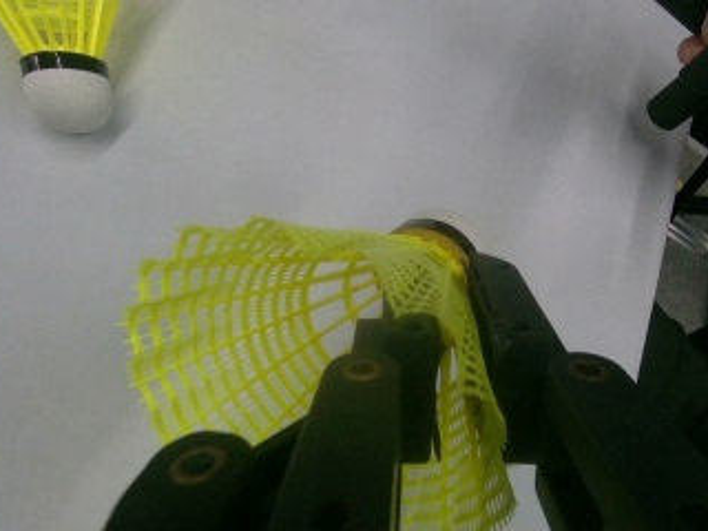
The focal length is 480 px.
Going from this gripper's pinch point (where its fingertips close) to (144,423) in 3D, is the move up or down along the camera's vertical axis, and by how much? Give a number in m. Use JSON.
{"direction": "down", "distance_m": 0.047}

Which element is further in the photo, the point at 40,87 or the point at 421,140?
the point at 421,140

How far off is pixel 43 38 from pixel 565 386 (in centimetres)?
20.0

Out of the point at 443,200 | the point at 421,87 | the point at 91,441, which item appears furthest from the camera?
the point at 421,87

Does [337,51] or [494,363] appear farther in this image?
[337,51]

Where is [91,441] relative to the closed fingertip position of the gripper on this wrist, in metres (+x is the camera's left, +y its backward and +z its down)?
(0.105, -0.051, 0.050)

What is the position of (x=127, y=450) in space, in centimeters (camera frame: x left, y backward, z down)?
(7.4, -16.4, 6.1)

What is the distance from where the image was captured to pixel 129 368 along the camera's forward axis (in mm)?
172

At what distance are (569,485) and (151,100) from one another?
209mm

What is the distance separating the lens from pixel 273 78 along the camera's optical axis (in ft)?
0.76

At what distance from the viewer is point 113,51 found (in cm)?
21.0

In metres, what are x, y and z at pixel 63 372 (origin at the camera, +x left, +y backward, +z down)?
(0.095, -0.166, 0.035)

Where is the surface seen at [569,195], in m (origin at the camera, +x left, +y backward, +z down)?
(-0.124, -0.265, -0.040)

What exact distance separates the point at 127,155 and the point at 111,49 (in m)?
0.05

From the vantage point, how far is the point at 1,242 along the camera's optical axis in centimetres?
17.4

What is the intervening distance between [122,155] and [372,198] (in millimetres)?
104

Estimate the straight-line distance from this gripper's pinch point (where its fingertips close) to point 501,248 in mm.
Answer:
138

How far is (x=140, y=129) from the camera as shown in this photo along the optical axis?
0.20 m

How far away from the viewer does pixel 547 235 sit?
0.821ft

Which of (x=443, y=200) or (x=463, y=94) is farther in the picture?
(x=463, y=94)

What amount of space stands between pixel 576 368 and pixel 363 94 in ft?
0.68

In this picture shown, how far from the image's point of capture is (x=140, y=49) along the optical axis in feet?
0.70

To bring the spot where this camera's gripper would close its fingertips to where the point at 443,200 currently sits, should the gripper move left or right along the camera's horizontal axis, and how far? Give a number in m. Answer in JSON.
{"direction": "right", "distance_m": 0.024}

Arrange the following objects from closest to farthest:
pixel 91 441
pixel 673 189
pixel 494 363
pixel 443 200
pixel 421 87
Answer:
pixel 494 363
pixel 91 441
pixel 443 200
pixel 421 87
pixel 673 189

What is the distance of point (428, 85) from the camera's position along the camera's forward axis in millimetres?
259

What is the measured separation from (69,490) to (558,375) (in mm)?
157

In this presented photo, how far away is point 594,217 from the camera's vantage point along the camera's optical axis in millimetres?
265
